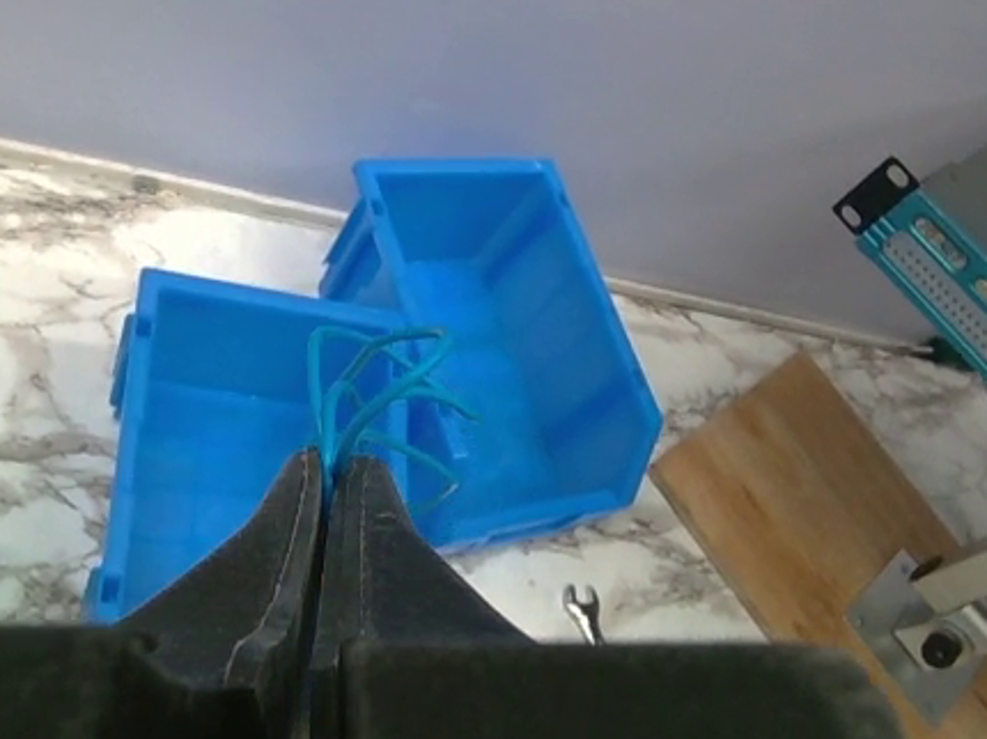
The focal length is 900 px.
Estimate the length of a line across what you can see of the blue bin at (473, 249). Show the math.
Physical size ~ 25.0 cm
Edges: (409, 162), (564, 525)
Size in pixels = sqrt((564 - 409)**2 + (525 - 162)**2) = 395 px
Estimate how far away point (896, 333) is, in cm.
84.5
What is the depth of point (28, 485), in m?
0.52
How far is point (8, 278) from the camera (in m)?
0.57
